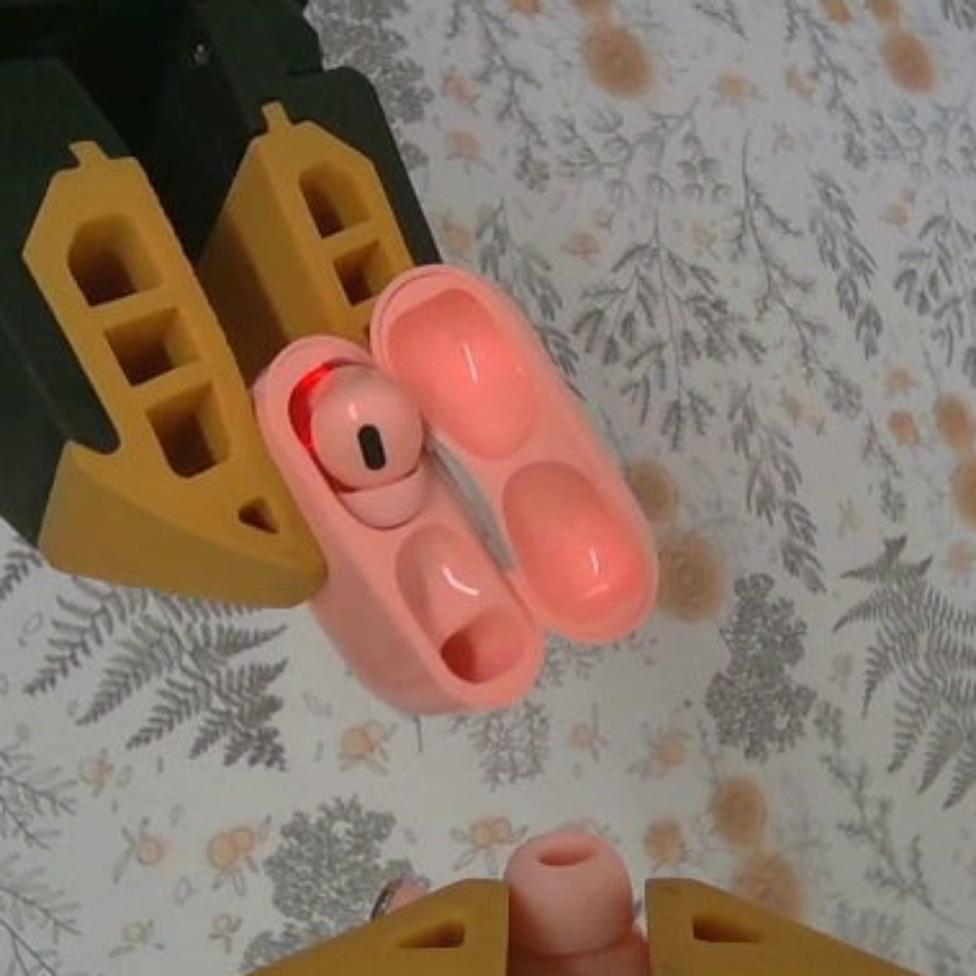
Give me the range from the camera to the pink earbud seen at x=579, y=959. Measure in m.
0.088 m
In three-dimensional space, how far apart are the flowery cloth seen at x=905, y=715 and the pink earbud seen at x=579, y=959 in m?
0.438 m
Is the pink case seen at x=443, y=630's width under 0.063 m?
yes
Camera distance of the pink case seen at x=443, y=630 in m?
0.150 m
